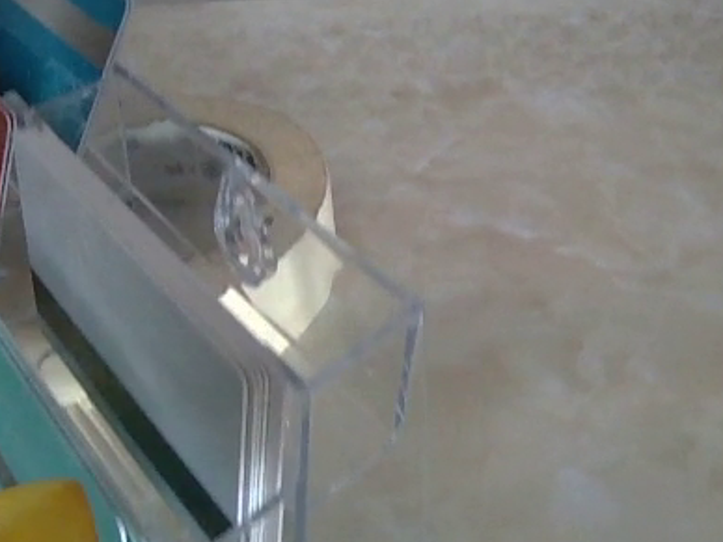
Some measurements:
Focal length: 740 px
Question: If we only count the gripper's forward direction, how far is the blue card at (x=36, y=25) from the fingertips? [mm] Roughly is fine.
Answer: 119 mm

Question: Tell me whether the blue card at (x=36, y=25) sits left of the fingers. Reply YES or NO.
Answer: YES

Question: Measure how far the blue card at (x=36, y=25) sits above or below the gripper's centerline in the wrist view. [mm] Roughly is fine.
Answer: 42 mm up

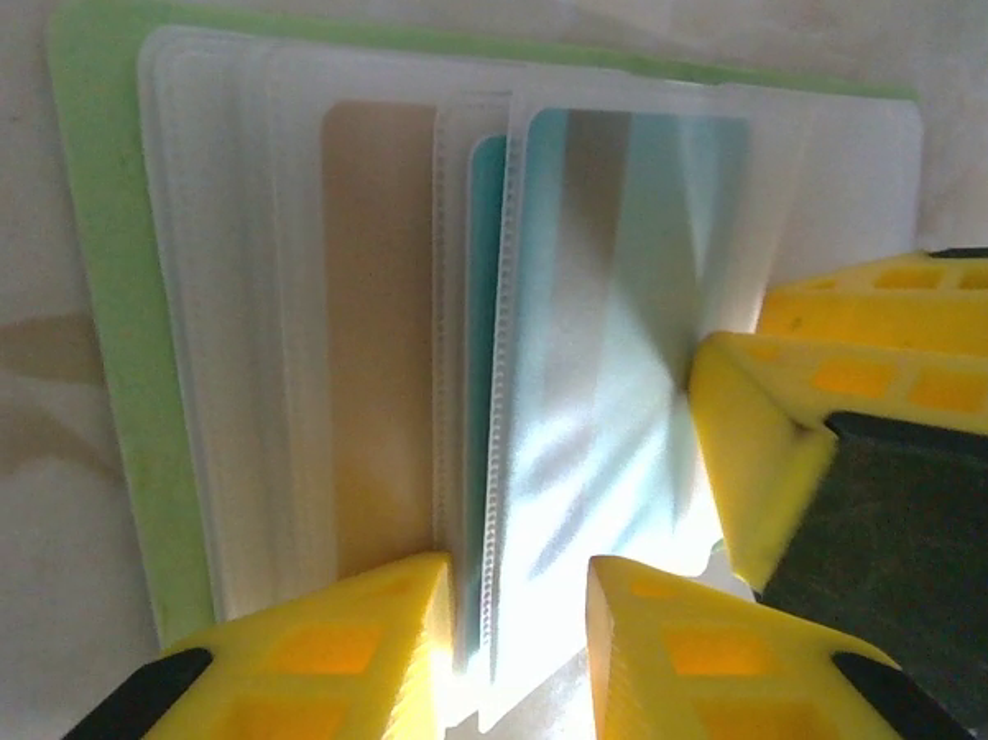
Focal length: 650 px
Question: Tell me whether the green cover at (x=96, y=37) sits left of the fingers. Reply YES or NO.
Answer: YES

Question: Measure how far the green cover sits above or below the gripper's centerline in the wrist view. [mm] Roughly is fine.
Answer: 72 mm up

